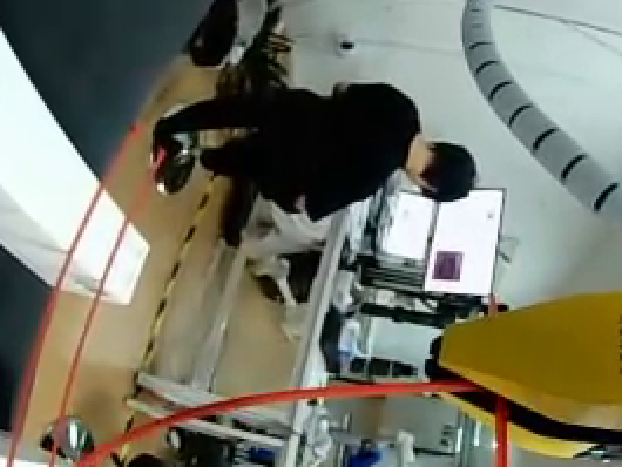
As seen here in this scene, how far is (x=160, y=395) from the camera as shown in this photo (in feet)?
6.702

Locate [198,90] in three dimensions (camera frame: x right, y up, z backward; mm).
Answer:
(-535, 628, -2135)

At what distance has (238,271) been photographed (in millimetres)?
2536

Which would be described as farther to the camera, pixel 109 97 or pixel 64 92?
pixel 109 97

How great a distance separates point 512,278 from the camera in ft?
16.417

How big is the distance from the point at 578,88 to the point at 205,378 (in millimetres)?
2675

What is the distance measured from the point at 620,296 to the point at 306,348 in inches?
72.14

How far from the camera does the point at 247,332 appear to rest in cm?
331.5

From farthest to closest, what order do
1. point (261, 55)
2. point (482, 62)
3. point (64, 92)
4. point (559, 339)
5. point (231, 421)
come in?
point (261, 55), point (231, 421), point (64, 92), point (482, 62), point (559, 339)

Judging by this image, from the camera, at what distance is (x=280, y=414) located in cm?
180.1

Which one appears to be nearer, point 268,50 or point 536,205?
point 268,50

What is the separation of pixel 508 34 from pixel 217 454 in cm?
242.1

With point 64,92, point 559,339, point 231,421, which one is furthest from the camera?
point 231,421

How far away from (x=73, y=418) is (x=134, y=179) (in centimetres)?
88.5

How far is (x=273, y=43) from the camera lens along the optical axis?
253.8 cm

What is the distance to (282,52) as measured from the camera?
2.594 meters

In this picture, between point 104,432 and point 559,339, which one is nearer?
point 559,339

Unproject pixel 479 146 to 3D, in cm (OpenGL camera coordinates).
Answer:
(116.6, 62.6, -330.8)

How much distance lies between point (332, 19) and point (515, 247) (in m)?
2.921

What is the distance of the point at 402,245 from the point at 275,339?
1.749 m

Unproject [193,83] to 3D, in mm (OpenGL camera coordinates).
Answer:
(-548, 646, -2084)

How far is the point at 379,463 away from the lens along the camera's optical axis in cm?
315.6

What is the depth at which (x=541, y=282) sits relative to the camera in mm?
4952
